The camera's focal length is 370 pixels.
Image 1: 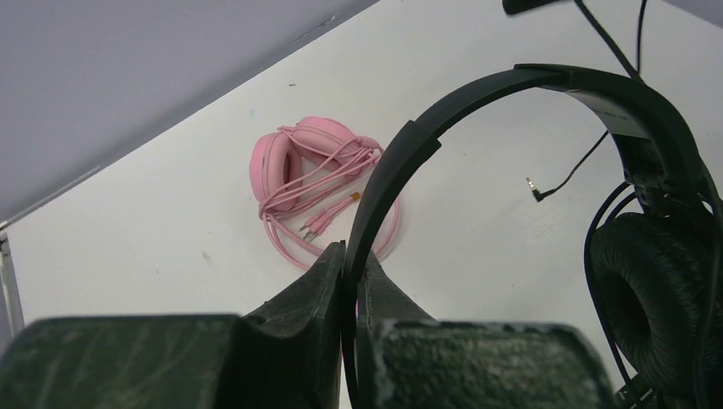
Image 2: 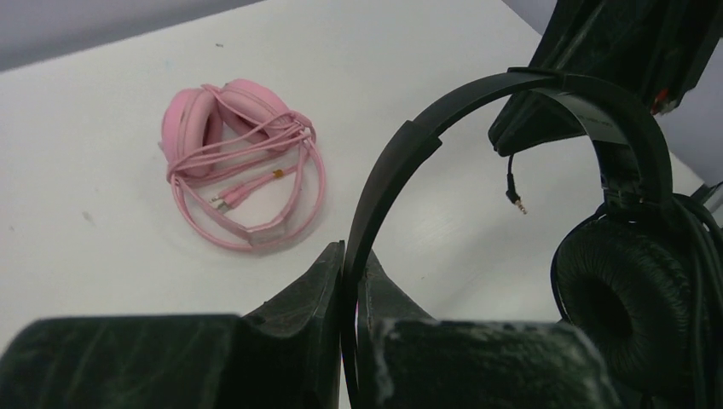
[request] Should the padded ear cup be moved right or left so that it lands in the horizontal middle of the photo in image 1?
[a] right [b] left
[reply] b
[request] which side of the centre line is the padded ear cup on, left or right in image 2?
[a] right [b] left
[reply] a
